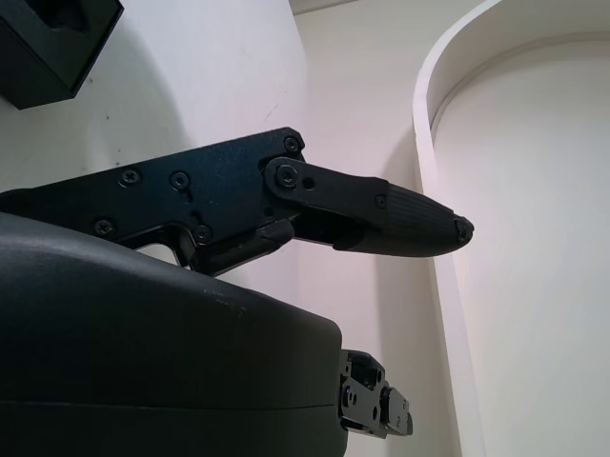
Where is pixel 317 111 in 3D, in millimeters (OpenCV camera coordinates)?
(14, -318, 1012)

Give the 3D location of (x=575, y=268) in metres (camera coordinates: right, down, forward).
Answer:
(0.430, 0.065, 0.608)

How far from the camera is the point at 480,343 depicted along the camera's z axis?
0.613m

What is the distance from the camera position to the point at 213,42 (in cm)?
43.8

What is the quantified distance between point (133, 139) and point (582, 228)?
2.267 ft

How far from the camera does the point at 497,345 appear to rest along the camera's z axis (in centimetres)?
60.4

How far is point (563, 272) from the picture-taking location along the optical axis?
61.2cm

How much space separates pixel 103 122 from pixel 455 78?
79.3 centimetres

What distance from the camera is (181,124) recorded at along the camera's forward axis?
0.363 meters

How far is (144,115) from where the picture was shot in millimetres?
308

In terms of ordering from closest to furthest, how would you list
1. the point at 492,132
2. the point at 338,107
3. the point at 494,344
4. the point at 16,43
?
1. the point at 16,43
2. the point at 494,344
3. the point at 492,132
4. the point at 338,107

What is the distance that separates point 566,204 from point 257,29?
60.5cm

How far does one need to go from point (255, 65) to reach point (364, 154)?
1.403 feet

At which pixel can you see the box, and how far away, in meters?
(53,43), 0.181 meters

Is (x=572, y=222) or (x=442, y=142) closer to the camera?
(x=572, y=222)

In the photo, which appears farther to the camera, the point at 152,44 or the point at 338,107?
the point at 338,107

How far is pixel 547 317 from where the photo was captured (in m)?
0.595

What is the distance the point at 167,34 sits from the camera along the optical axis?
0.347 meters
